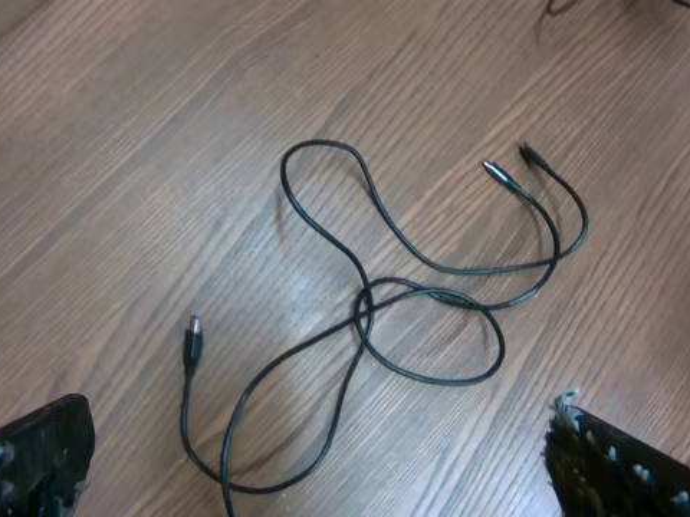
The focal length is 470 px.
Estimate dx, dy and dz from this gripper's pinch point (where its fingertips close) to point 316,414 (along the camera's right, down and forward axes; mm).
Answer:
(-19, 99, 303)

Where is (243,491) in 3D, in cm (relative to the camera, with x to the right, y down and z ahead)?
(-8.3, 19.2, 37.9)

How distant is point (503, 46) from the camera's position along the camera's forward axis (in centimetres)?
48.0

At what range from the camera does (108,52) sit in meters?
0.418

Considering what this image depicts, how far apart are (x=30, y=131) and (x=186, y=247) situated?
172 millimetres

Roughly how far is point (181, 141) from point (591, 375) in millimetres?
434

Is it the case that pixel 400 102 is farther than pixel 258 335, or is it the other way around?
pixel 400 102

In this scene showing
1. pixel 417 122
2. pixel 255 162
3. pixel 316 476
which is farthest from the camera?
pixel 417 122

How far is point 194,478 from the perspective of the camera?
37.5cm

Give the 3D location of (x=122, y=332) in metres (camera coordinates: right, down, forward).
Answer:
(-0.186, 0.062, 0.384)

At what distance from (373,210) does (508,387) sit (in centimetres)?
20.2

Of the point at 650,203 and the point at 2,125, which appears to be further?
the point at 650,203

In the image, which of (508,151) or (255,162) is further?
(508,151)

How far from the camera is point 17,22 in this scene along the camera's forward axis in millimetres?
408

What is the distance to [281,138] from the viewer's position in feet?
1.411

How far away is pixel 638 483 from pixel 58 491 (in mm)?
97

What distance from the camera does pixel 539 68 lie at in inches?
19.01

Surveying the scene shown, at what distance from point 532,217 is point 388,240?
145 millimetres

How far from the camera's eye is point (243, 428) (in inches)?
15.24

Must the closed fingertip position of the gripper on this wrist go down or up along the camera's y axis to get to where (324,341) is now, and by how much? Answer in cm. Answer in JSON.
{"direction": "down", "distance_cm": 3.8}

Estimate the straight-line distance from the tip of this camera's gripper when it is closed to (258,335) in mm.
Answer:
315

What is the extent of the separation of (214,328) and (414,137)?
25.6 centimetres

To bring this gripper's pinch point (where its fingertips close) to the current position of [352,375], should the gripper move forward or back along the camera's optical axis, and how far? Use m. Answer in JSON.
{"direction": "forward", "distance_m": 0.313}

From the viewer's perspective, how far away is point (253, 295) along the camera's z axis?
1.328 feet

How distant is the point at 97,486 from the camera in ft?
1.192

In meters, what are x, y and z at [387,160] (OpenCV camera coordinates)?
(0.040, -0.093, 0.442)

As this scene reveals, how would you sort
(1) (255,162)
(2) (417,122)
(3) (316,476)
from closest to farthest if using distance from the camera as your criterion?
1. (3) (316,476)
2. (1) (255,162)
3. (2) (417,122)
